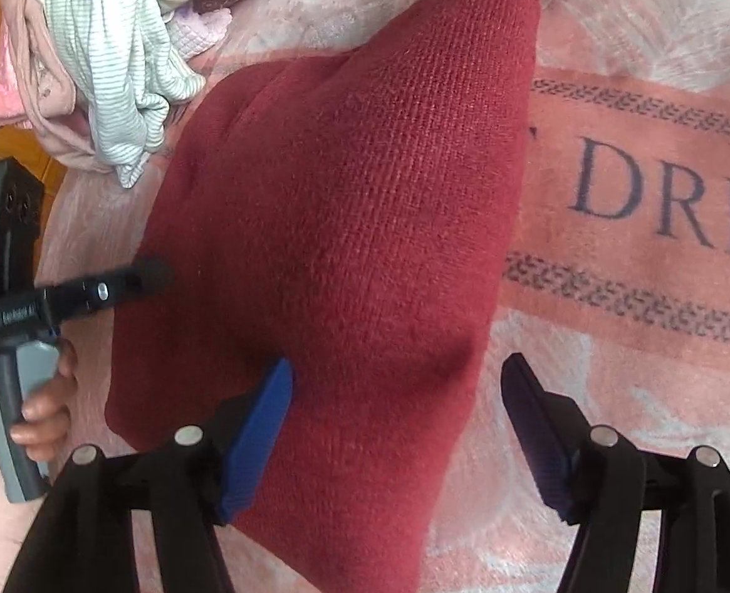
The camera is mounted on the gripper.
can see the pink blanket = yes
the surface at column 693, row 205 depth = 123 mm
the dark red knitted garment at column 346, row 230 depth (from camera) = 119 mm
